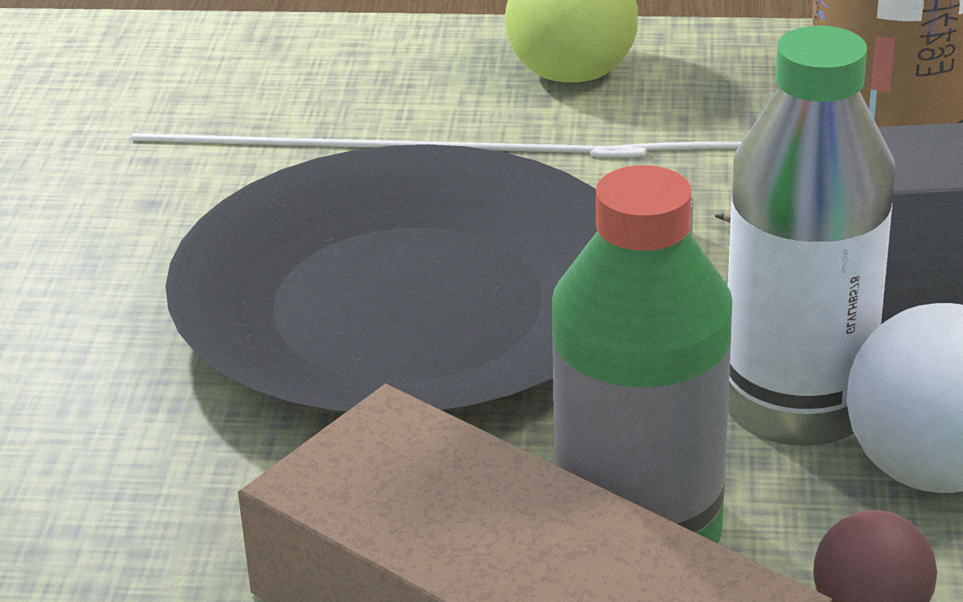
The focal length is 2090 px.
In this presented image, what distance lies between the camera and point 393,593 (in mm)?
655

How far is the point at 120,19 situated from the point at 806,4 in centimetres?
171.2

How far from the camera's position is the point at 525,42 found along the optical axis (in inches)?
38.37

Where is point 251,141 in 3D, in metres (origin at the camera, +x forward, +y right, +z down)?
(0.960, -0.106, -0.074)

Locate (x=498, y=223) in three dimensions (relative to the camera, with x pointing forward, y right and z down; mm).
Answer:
(886, 7, -33)

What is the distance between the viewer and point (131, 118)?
38.80 inches

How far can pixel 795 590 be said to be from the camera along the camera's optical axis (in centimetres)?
63.8

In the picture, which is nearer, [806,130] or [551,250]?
[806,130]

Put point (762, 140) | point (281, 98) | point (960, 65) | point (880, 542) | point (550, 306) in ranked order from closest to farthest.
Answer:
point (880, 542)
point (762, 140)
point (550, 306)
point (960, 65)
point (281, 98)

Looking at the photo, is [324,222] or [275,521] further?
[324,222]

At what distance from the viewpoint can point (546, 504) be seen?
67.5 cm

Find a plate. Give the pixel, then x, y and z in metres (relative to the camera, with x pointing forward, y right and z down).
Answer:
(384, 275), at (0.863, -0.040, -0.010)

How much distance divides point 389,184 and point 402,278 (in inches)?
2.36

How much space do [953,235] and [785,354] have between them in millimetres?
89

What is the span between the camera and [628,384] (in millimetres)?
666

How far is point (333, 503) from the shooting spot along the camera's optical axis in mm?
679

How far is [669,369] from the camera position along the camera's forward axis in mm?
663

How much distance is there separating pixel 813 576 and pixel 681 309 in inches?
4.57
